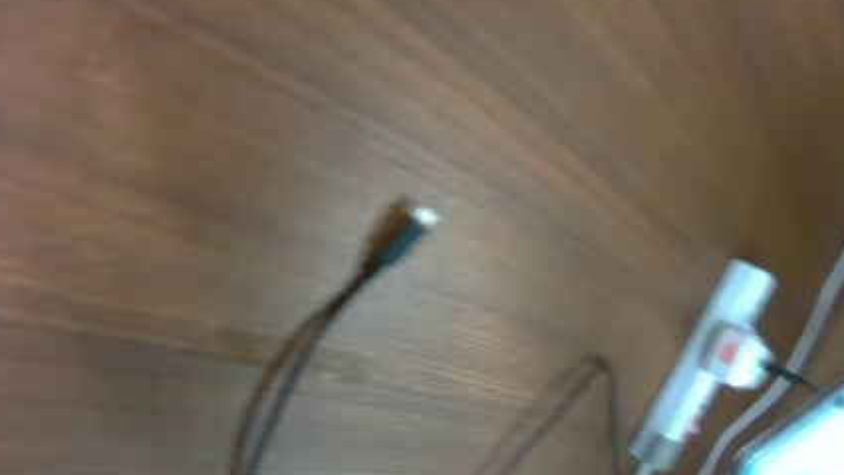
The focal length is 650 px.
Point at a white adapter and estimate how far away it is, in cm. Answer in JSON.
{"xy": [725, 352], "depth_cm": 55.0}
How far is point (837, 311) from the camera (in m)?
0.880
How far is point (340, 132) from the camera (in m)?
0.257
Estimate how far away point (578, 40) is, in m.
0.328
